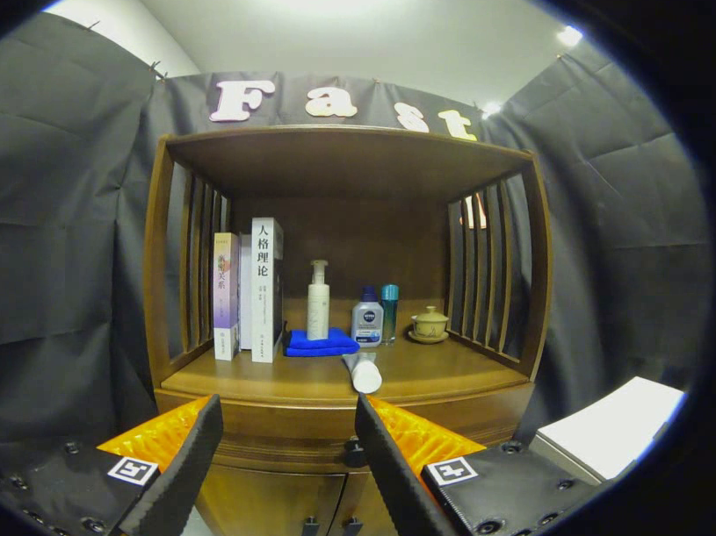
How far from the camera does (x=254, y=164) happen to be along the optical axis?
0.433 meters

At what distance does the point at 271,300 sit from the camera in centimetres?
44.1

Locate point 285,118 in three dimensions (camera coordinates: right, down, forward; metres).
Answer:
(-0.260, -0.711, 1.010)

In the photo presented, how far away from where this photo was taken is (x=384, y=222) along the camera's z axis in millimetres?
708

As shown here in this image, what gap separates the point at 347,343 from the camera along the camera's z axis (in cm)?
51.7

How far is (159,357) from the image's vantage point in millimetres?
293

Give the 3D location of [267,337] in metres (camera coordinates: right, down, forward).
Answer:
(-0.144, 0.129, 0.436)

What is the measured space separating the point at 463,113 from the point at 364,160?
122.1 centimetres

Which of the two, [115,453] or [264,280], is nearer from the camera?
[115,453]

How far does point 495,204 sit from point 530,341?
0.307 meters

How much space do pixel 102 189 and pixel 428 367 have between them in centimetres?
107.5

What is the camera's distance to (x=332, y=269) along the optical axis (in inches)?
26.84

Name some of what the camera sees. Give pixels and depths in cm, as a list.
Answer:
- saucer [429,340]: 59.9 cm
- wooden cabinet [343,397]: 32.6 cm
- upright white pump bottle [318,301]: 56.1 cm
- slim teal bottle [389,310]: 60.2 cm
- drawer [290,419]: 29.6 cm
- folded blue cloth [321,343]: 50.3 cm

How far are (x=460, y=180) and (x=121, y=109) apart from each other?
3.842ft

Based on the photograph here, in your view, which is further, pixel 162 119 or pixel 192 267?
pixel 162 119

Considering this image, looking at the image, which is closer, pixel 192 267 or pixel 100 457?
pixel 100 457

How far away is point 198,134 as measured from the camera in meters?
0.312

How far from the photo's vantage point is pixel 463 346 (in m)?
0.587
